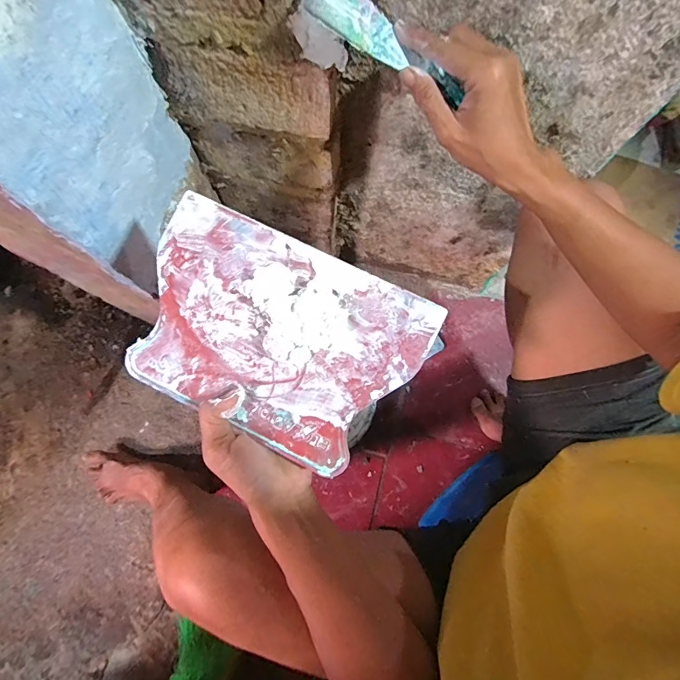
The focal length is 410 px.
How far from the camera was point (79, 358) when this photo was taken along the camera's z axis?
81.0cm

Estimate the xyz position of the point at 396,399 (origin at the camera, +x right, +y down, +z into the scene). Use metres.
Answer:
(0.106, 0.111, 0.757)

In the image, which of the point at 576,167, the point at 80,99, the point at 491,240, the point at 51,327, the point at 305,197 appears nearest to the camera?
the point at 80,99

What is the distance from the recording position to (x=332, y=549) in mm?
308

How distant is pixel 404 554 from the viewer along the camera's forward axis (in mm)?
415

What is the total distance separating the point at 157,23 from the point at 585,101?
37.0 centimetres

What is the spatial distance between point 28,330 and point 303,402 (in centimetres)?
83.7

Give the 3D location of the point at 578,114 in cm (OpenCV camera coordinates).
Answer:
(22.0, -20.8, 37.4)

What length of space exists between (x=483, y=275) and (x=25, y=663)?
983 millimetres

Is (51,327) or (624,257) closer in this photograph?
(624,257)

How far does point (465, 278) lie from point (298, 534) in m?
0.589

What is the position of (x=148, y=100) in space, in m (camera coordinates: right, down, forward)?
(-0.184, -0.230, 0.389)

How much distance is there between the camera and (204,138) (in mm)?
467

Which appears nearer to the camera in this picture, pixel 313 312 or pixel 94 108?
pixel 313 312

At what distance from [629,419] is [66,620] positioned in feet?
2.842

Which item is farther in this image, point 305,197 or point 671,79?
point 305,197

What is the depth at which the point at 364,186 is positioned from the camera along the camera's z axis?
1.833 feet

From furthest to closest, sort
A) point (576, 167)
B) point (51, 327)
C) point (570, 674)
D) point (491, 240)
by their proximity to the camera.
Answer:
point (51, 327) > point (491, 240) > point (576, 167) > point (570, 674)

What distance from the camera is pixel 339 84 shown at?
407 mm

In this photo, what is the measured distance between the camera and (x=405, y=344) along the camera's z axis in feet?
0.932

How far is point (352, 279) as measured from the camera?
290mm

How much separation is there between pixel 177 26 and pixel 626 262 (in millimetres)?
415

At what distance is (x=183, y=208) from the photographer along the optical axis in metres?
0.306
